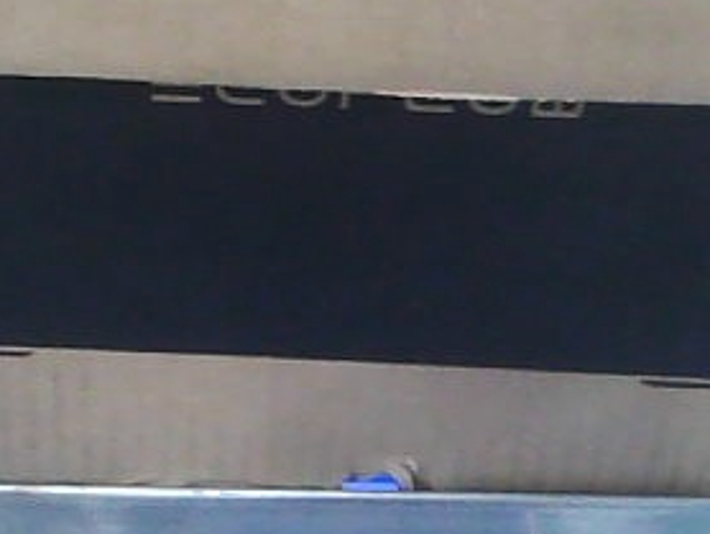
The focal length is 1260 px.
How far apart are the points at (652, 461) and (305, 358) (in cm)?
8.6
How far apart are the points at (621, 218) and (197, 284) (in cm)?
8.9
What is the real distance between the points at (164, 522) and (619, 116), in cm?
14.3
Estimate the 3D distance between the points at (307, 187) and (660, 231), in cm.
7.3
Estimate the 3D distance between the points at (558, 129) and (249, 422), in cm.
9.8
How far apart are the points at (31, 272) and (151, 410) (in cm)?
4.6
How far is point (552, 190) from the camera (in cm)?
25.3
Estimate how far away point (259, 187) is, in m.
0.255
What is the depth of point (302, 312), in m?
0.271
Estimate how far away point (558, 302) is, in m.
0.268
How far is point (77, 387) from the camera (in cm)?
28.2
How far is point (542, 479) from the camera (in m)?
0.294
